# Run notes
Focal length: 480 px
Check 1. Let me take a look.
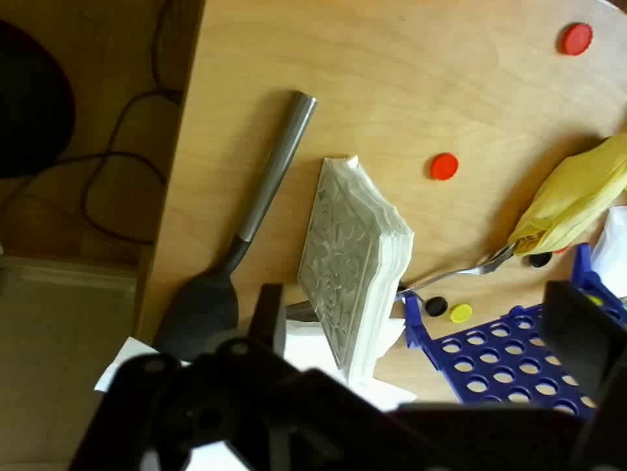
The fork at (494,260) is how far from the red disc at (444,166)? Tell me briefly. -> Around 167 millimeters, point to point.
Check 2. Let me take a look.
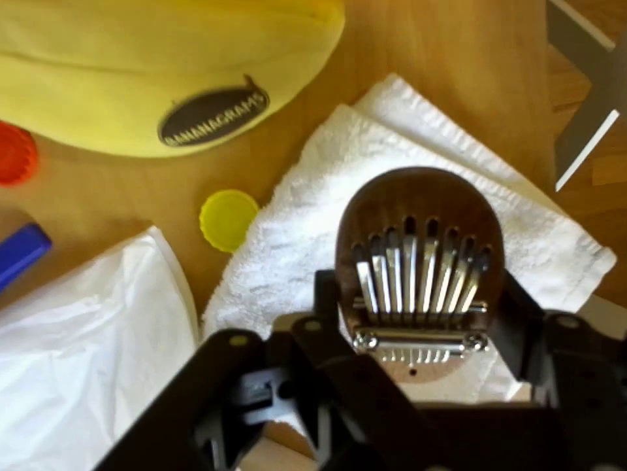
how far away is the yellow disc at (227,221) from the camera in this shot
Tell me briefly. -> Somewhere near 245 millimeters.
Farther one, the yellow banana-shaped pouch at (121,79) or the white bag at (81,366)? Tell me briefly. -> The white bag.
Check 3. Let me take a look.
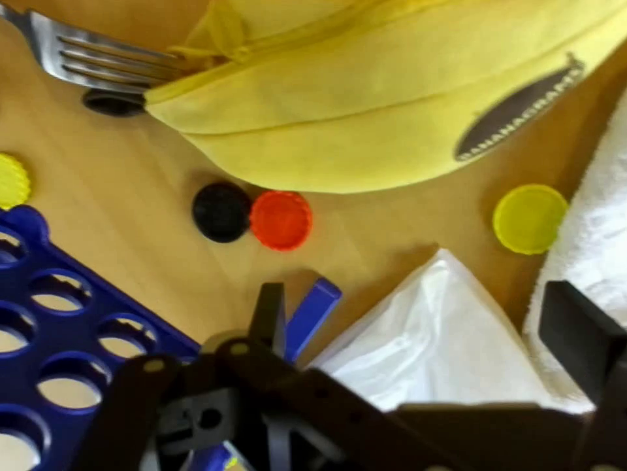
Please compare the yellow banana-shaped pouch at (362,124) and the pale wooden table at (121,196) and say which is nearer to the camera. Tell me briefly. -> The yellow banana-shaped pouch is closer.
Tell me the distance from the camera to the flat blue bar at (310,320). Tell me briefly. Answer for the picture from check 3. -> Roughly 247 millimeters.
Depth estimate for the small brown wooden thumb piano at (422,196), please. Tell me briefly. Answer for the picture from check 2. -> 143 millimeters from the camera.
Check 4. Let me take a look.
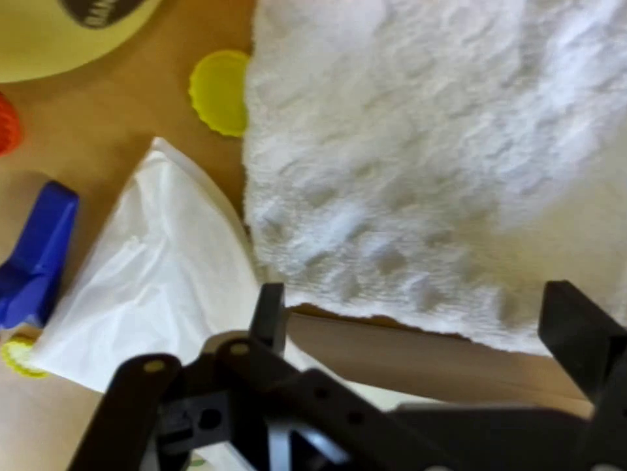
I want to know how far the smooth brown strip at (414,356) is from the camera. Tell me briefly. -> Roughly 224 millimeters.
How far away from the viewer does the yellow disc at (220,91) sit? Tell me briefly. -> Somewhere near 186 millimeters.
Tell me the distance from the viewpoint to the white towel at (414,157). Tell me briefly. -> The camera is 170 millimeters from the white towel at (414,157).
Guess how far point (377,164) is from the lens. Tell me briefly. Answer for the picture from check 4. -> 173 millimeters or so.
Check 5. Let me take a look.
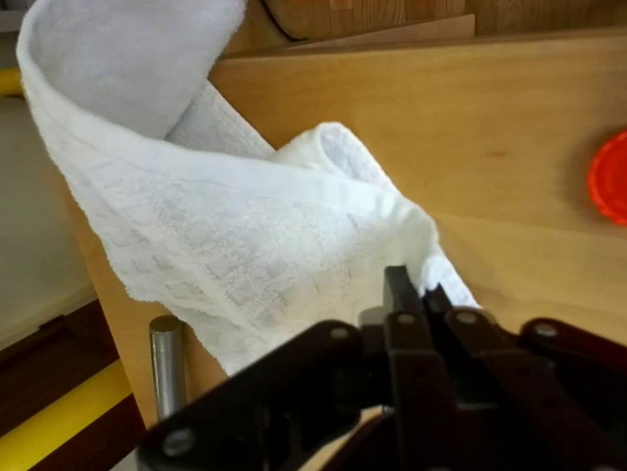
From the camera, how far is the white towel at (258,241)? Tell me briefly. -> 195 millimeters, roughly.
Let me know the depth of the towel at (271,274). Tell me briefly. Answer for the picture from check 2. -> 233 millimeters or so.
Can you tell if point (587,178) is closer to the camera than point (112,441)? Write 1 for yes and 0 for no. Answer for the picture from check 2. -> 0
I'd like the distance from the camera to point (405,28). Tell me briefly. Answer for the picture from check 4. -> I'd say 148 millimeters.
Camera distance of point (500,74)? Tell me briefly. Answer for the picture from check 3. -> Approximately 158 millimeters.
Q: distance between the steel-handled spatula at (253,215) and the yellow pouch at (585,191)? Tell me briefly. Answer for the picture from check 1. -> Approximately 389 millimeters.
